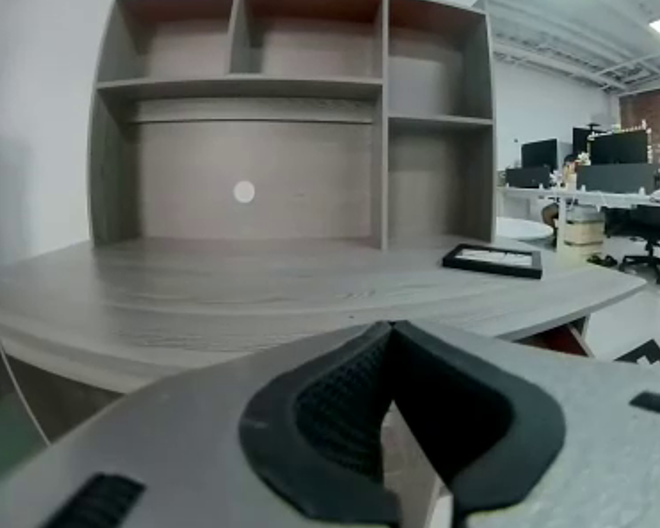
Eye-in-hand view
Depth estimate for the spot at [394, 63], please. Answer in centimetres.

52.0 centimetres

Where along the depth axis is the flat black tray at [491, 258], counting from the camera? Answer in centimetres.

39.2 centimetres

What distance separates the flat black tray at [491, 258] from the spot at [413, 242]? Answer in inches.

8.0 inches

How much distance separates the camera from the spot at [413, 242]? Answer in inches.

22.6 inches

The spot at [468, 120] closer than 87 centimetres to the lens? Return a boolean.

true

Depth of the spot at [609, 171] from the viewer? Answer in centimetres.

143.0 centimetres

